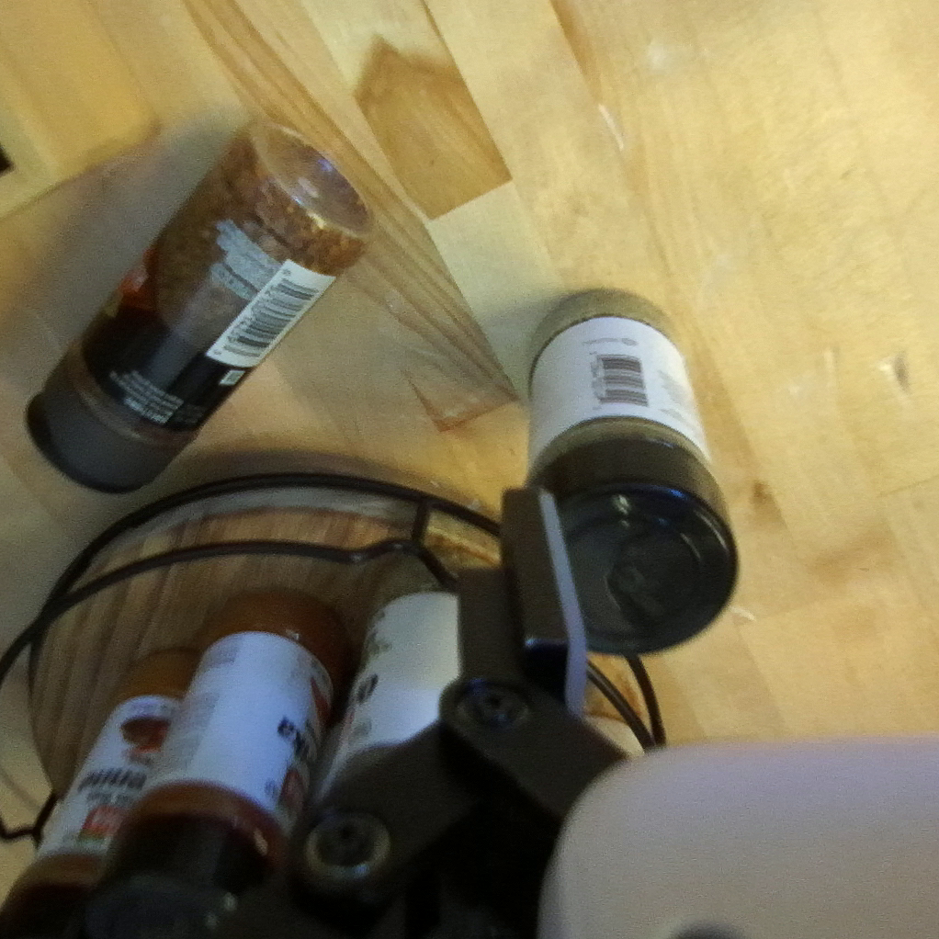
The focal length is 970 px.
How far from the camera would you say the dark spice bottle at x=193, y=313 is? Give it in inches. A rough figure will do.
10in.
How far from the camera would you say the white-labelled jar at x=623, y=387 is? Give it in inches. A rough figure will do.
9in.
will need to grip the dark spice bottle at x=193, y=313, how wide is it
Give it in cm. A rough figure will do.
4cm.
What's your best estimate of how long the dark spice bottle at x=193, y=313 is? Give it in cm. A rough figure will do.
12cm.
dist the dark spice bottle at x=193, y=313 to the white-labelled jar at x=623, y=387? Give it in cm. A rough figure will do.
11cm.
